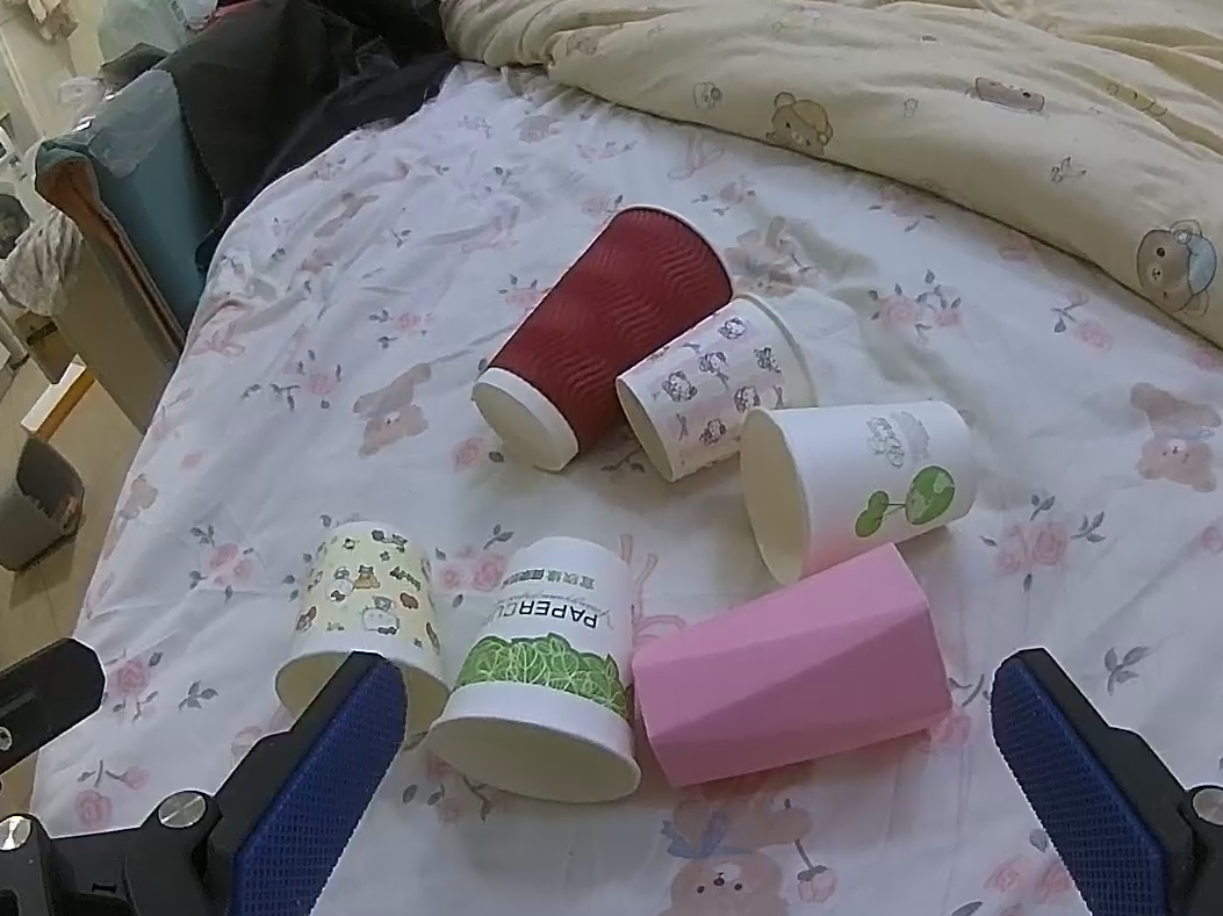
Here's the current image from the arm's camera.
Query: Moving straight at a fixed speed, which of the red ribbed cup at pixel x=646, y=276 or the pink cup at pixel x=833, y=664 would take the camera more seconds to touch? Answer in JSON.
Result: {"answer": "the red ribbed cup"}
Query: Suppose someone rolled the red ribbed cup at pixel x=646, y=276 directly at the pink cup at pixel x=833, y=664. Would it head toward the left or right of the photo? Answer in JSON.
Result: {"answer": "right"}
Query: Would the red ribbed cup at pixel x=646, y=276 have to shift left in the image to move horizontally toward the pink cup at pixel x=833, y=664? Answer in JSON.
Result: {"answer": "no"}
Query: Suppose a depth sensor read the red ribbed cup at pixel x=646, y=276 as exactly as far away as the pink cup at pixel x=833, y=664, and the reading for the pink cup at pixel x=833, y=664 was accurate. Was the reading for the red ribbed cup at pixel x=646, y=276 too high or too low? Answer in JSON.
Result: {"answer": "too low"}
